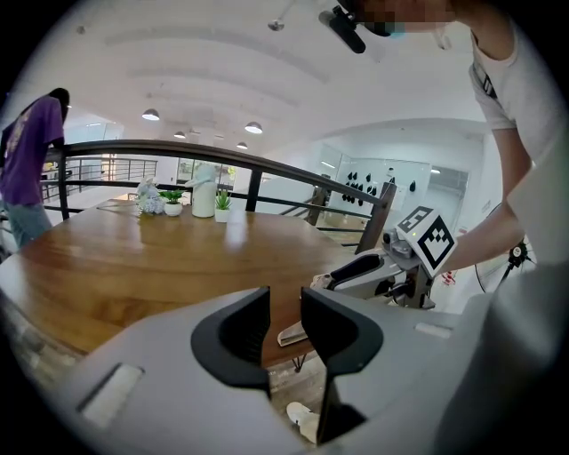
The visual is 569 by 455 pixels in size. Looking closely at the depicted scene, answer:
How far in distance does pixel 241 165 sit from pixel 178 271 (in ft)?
2.10

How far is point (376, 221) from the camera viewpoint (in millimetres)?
1539

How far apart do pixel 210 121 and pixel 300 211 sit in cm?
517.3

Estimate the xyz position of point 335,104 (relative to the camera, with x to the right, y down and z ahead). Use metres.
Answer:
(0.994, -2.517, 2.116)

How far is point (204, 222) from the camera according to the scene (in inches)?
15.65

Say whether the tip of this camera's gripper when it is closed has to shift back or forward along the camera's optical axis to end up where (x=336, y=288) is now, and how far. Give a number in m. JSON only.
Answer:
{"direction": "forward", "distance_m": 0.072}

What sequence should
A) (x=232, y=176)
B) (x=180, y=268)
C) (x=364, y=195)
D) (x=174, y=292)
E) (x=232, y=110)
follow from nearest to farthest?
1. (x=174, y=292)
2. (x=180, y=268)
3. (x=364, y=195)
4. (x=232, y=110)
5. (x=232, y=176)

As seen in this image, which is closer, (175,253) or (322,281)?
(322,281)

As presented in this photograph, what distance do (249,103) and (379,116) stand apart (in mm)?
3856

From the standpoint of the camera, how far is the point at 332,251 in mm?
427

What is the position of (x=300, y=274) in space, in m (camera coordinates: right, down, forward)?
(0.027, 0.106, 0.279)

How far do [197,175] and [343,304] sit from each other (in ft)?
1.66

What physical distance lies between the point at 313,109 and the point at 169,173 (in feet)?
19.78

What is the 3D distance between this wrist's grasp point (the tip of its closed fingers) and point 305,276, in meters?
0.17

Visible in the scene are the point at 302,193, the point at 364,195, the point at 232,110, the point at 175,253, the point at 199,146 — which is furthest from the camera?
the point at 232,110

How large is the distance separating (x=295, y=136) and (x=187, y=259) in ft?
13.61

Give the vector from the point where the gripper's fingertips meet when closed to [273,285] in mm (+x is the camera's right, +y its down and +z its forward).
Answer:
(-34, 56, 119)

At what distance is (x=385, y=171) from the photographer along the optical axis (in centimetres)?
307.8

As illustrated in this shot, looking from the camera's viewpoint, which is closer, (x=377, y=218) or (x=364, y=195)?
(x=364, y=195)

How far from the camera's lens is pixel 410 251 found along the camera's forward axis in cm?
14.4

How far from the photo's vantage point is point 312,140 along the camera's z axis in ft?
10.13

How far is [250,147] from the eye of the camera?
530.7 cm

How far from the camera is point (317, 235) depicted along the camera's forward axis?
0.56 m

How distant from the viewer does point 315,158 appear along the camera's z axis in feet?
10.80

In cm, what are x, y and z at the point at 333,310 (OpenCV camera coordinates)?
(2.9, 5.3, 7.2)

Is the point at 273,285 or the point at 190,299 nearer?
the point at 190,299

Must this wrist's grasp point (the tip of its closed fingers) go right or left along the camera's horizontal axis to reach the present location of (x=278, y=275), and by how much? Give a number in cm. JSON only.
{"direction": "left", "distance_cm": 2.6}
